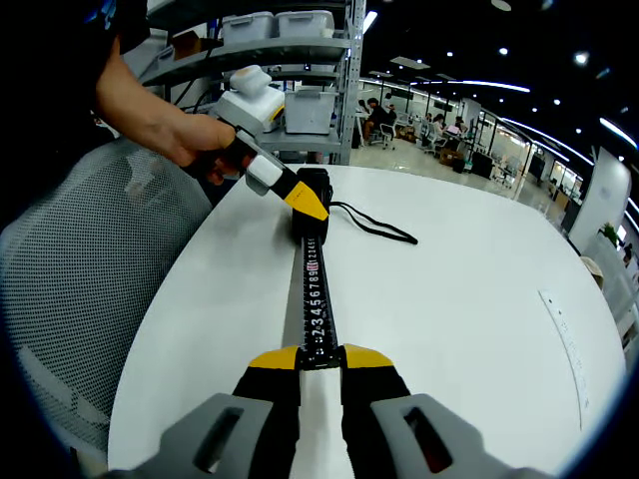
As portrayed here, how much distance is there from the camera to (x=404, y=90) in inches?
184.76

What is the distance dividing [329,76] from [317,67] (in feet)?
0.545

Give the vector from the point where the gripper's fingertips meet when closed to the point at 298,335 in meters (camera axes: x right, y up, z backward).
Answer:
(-0.027, -0.018, -0.051)

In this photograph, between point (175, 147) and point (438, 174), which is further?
point (438, 174)

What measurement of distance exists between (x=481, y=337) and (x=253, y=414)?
0.790 feet

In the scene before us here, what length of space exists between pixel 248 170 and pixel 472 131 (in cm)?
583.4

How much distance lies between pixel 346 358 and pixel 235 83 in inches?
11.38

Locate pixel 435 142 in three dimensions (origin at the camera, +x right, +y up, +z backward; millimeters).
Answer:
(2767, 2586, -4191)

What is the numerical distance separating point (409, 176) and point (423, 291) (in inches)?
16.62

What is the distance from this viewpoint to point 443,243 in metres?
0.302

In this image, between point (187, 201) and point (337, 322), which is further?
point (187, 201)

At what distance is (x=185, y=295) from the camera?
194 mm

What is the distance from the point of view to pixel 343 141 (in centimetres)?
90.6

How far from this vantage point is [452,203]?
434 mm

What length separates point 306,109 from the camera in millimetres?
966

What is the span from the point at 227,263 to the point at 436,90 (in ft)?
23.747

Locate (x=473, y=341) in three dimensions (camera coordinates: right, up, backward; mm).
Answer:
(164, -103, -170)

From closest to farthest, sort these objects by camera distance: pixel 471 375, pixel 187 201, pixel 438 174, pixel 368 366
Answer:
1. pixel 368 366
2. pixel 471 375
3. pixel 187 201
4. pixel 438 174

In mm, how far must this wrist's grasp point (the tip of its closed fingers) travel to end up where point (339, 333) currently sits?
60

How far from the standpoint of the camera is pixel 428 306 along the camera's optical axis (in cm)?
20.8

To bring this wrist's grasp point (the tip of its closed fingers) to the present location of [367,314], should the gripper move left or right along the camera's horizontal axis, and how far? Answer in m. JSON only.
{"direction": "right", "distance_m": 0.040}

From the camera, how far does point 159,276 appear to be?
8.93 inches

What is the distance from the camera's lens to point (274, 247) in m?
0.268

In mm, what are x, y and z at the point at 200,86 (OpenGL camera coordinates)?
(-1341, 1757, -1497)

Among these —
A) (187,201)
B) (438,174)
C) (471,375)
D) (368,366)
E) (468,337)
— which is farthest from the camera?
(438,174)

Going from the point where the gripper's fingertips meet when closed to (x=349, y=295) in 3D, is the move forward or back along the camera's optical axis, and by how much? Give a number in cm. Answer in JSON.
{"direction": "forward", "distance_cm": 9.1}

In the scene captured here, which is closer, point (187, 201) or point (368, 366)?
point (368, 366)
